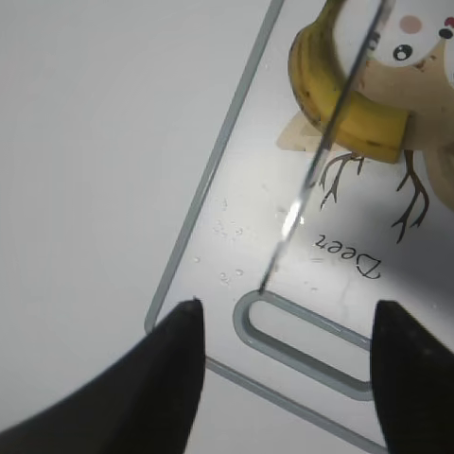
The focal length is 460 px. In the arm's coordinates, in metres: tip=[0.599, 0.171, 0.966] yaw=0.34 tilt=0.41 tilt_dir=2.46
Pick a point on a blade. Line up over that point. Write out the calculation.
Blade: at (376, 26)
Going straight down, the gripper lands at: (346, 260)
Offset right in the picture ~ 0.018 m
Offset up in the picture ~ 0.146 m
Picture right, in the arm's axes = (cos(yaw), sin(yaw)) = (cos(0.34), sin(0.34)) = (0.943, 0.333)
Picture up, in the arm's axes = (-sin(yaw), cos(yaw)) = (-0.333, 0.943)
Move = offset right * picture right + offset up * picture up = 0.018 * (0.943, 0.333) + 0.146 * (-0.333, 0.943) = (-0.032, 0.144) m
Goal = tip + move = (0.599, 0.171) + (-0.032, 0.144) = (0.567, 0.315) m
Distance to move = sqrt((-0.032)**2 + 0.144**2) = 0.148 m
Already lined up (within 0.02 m)? 0.148 >= 0.02, so no
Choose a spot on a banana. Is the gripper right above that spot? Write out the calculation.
Banana: at (373, 127)
Going straight down, the gripper lands at: (346, 260)
Offset right in the picture ~ 0.017 m
Offset up in the picture ~ 0.080 m
Picture right, in the arm's axes = (cos(yaw), sin(yaw)) = (cos(0.34), sin(0.34)) = (0.943, 0.333)
Picture up, in the arm's axes = (-sin(yaw), cos(yaw)) = (-0.333, 0.943)
Move = offset right * picture right + offset up * picture up = 0.017 * (0.943, 0.333) + 0.080 * (-0.333, 0.943) = (-0.011, 0.081) m
Goal = tip + move = (0.599, 0.171) + (-0.011, 0.081) = (0.588, 0.252) m
Distance to move = sqrt((-0.011)**2 + 0.081**2) = 0.082 m
Lined up (within 0.02 m)? 0.082 >= 0.02, so no
